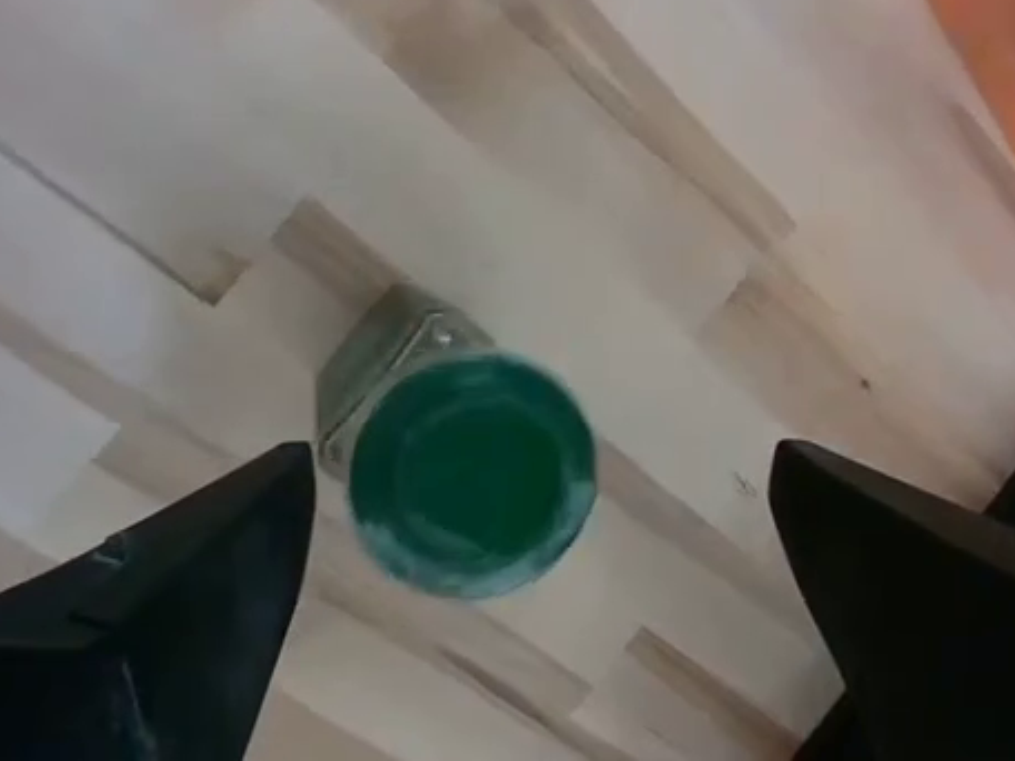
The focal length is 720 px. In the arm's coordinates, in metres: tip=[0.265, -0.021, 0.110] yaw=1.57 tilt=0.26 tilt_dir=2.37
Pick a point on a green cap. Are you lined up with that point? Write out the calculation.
Green cap: pixel (468, 472)
Going straight down, the gripper lands at: (538, 447)
Error right in the image: about -0.013 m
Error up in the image: about -0.004 m
Image right, in the arm's axes = (cos(yaw), sin(yaw)) = (cos(1.57), sin(1.57)) = (0.001, 1.000)
Image up, in the arm's axes = (-sin(yaw), cos(yaw)) = (-1.000, 0.001)
Move = error right * image right + error up * image up = -0.013 * (0.001, 1.000) + (-0.004) * (-1.000, 0.001) = (0.004, -0.013) m
New position = tip + move = (0.265, -0.021) + (0.004, -0.013) = (0.269, -0.034) m
Length of the move = sqrt(0.004^2 + (-0.013)^2) = 0.014 m
Lined up (within 0.02 m)? 0.014 < 0.02, so yes
